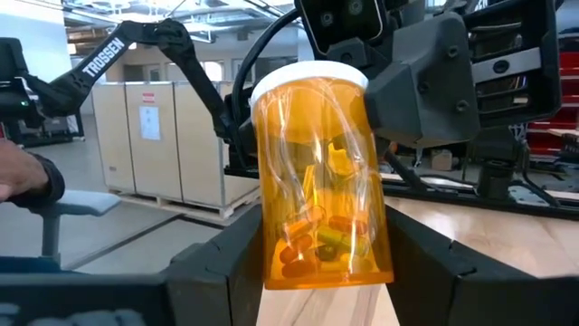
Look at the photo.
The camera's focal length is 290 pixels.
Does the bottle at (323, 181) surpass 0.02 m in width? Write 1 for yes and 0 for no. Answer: 1
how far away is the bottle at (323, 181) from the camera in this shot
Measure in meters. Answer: ~0.09 m
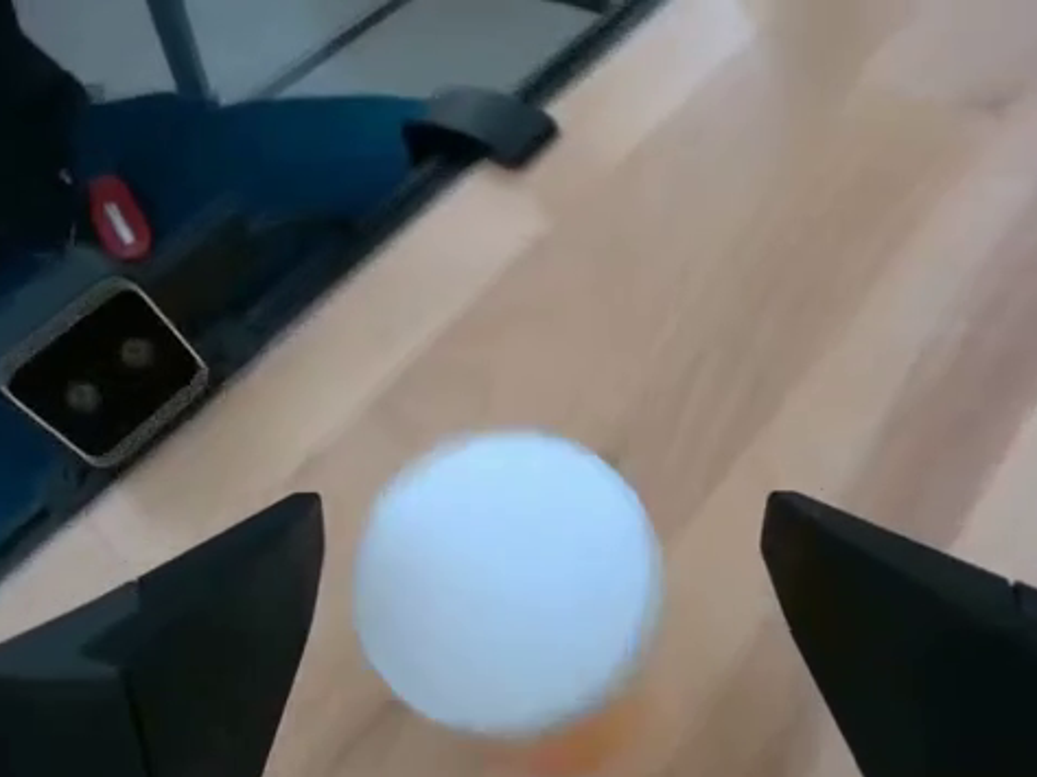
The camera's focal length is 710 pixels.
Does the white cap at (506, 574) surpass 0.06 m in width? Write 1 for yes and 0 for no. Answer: 0
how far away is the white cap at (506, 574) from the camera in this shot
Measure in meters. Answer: ~0.10 m
